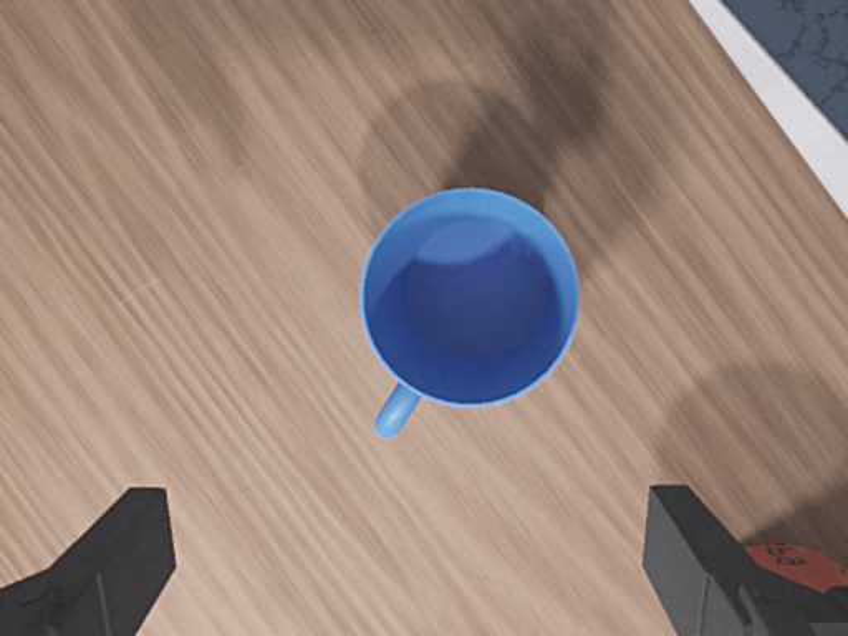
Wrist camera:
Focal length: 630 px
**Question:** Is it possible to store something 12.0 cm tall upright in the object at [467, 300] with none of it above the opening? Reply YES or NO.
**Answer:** NO

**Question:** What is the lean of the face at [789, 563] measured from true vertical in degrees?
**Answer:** 0

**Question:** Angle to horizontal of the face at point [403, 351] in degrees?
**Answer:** 86

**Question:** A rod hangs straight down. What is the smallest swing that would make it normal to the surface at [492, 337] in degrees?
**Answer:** 0

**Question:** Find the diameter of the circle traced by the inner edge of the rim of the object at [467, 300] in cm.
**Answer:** 6.9

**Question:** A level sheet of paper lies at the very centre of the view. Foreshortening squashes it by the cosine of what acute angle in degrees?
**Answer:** 9

